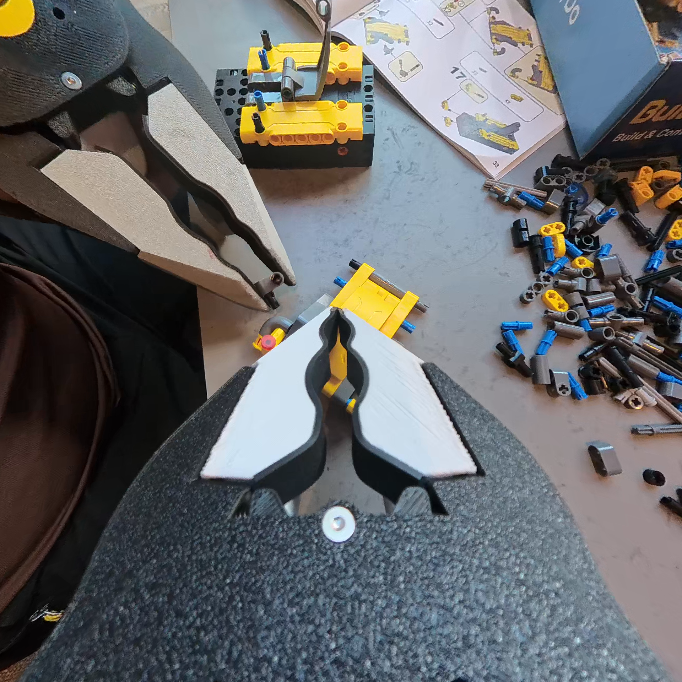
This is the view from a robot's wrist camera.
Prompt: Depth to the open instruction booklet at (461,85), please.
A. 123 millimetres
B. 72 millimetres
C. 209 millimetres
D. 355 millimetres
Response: C.

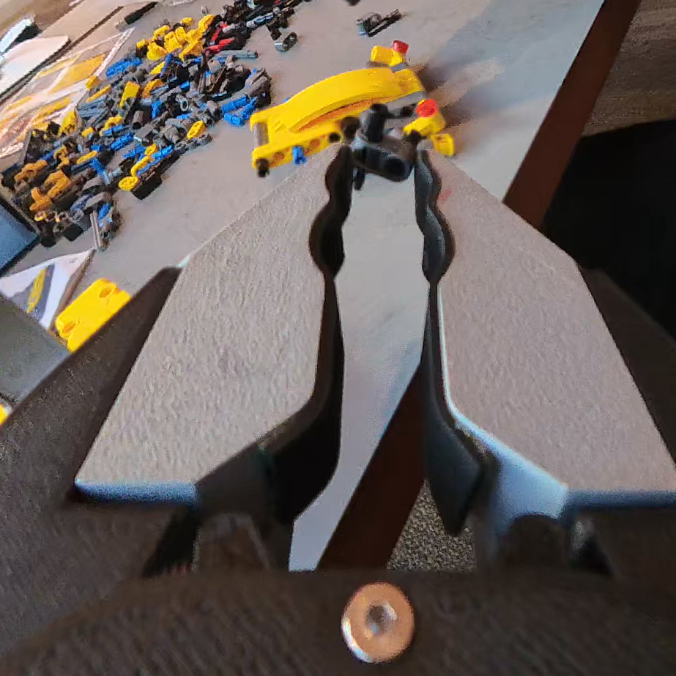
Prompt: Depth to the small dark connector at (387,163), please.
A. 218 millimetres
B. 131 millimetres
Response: B.

